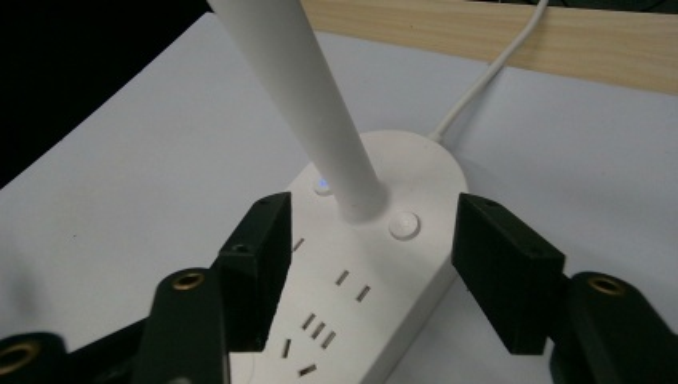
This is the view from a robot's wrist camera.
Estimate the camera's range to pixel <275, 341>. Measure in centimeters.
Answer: 15.3 cm or so.
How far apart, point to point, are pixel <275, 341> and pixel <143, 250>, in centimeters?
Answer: It's about 16.3 cm.
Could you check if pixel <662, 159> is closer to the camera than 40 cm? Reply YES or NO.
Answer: YES
